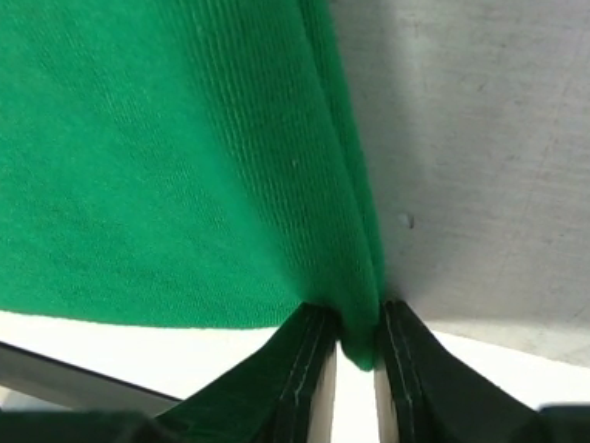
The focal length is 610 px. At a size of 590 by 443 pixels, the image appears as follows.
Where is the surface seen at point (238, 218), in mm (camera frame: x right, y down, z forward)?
(-10, -1, 118)

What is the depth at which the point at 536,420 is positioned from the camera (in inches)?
1.24

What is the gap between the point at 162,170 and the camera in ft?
0.379

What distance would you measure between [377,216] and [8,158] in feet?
0.251

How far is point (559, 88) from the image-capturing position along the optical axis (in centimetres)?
7.7

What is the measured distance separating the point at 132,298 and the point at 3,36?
8.0cm

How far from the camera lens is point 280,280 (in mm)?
131

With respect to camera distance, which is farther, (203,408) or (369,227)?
(369,227)

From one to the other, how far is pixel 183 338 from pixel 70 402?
27.3 cm

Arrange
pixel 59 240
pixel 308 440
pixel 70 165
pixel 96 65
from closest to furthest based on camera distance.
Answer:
1. pixel 308 440
2. pixel 96 65
3. pixel 70 165
4. pixel 59 240

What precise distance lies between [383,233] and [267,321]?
0.147 ft

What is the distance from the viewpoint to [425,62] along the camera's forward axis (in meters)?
0.082

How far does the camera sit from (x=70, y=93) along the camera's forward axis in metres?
0.108

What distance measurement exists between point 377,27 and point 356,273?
0.053 meters

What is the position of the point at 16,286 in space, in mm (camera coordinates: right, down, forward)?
(-80, 19, 182)

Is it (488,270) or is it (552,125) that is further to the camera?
(488,270)

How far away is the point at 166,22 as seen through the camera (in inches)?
3.40

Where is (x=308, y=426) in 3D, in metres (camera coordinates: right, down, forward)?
(0.002, 0.026, 0.078)

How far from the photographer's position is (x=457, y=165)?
0.317 feet

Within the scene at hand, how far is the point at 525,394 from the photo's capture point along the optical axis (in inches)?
6.44

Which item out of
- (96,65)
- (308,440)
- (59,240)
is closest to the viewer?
(308,440)

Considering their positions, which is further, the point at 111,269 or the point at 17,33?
the point at 111,269

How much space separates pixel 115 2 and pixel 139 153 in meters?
0.032
